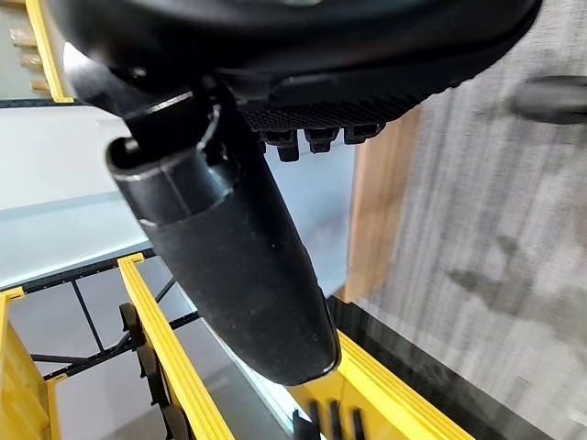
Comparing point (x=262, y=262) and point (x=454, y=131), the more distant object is point (x=454, y=131).
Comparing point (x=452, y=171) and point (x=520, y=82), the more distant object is point (x=452, y=171).
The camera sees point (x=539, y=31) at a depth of 0.47 metres.
